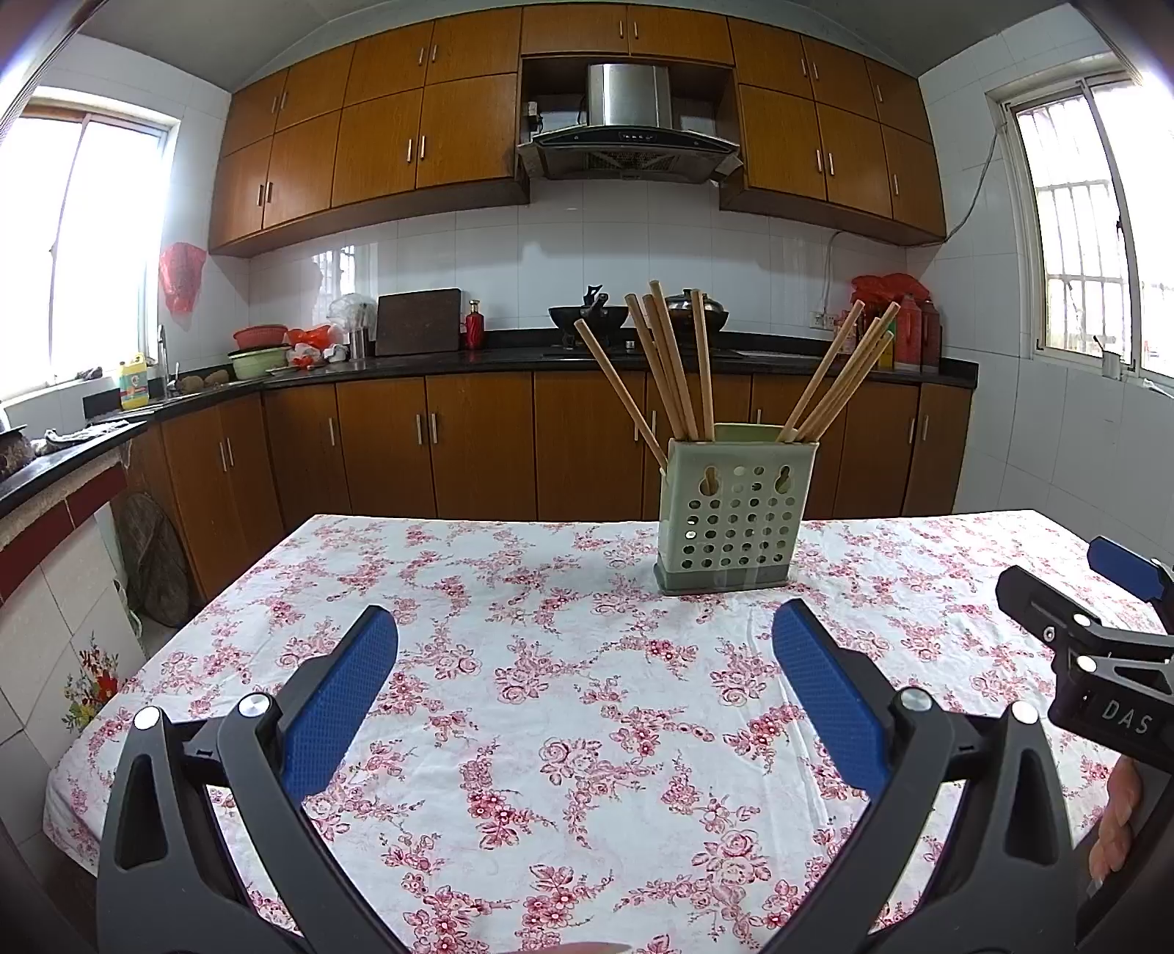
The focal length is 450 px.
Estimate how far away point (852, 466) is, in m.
1.57
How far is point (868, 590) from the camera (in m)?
0.38
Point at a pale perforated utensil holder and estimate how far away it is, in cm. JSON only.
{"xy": [731, 494], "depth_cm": 36.3}
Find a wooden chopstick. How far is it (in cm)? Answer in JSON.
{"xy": [637, 422], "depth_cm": 35.4}
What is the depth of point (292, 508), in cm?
163.4
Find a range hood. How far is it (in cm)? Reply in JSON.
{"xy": [629, 137], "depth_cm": 132.4}
